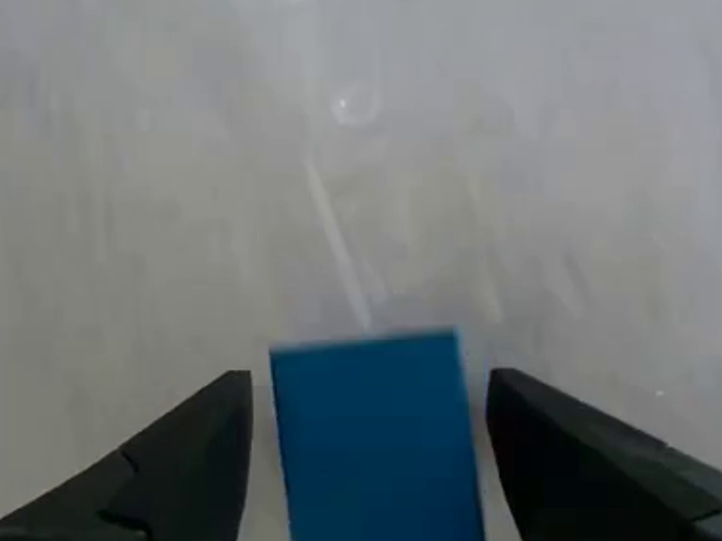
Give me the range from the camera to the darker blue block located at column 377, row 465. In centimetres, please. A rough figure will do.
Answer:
9 cm
